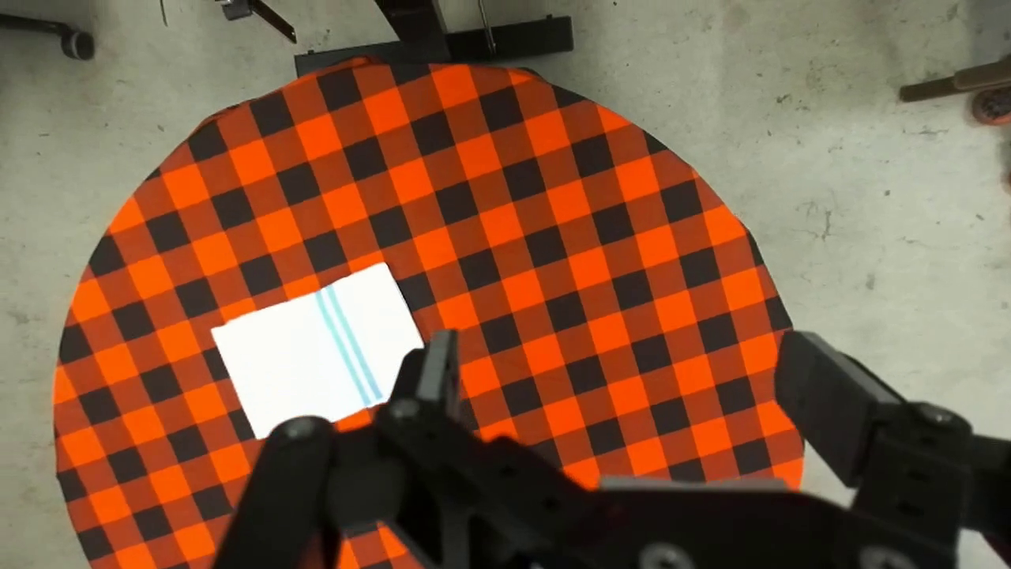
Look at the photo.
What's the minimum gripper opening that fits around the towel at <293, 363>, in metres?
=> 0.152 metres.
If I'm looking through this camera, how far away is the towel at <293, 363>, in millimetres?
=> 692 millimetres.
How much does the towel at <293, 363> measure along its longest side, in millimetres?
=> 230 millimetres.
